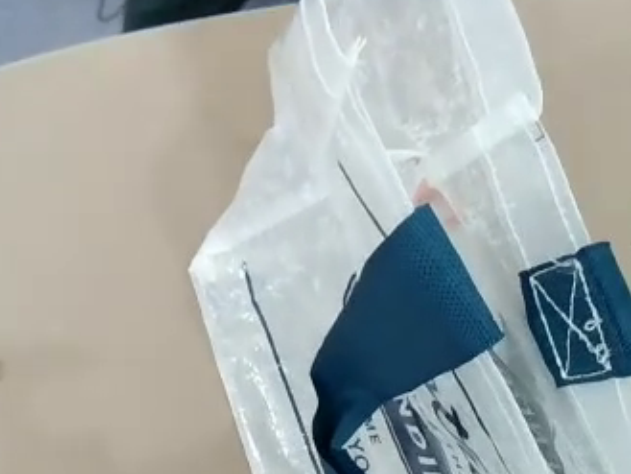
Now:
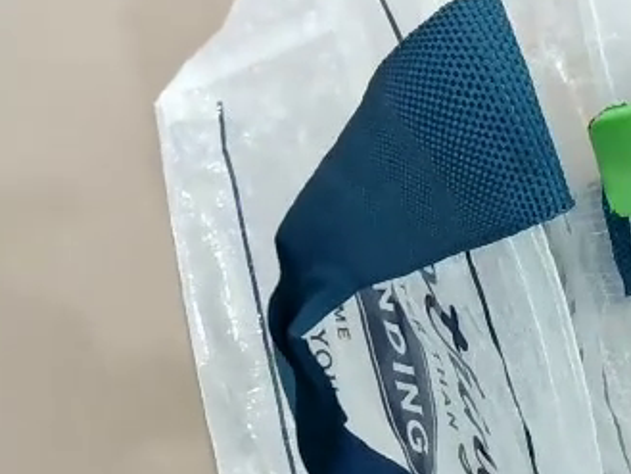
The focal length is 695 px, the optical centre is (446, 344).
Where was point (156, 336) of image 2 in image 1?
[218, 463]
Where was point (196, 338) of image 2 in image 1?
[252, 460]
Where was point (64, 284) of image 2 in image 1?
[134, 428]
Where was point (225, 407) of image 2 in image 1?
out of view
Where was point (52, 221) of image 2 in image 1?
[116, 376]
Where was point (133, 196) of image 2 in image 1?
[182, 348]
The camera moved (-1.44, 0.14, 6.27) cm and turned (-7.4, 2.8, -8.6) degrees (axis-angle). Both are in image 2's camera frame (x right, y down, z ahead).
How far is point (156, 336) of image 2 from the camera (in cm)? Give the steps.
Same point in image 1: (218, 463)
Lens distortion: too large to triangulate
Estimated depth ≈ 33.1 cm
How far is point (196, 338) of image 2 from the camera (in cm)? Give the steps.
Same point in image 1: (252, 460)
Lens distortion: too large to triangulate
Estimated depth ≈ 34.0 cm
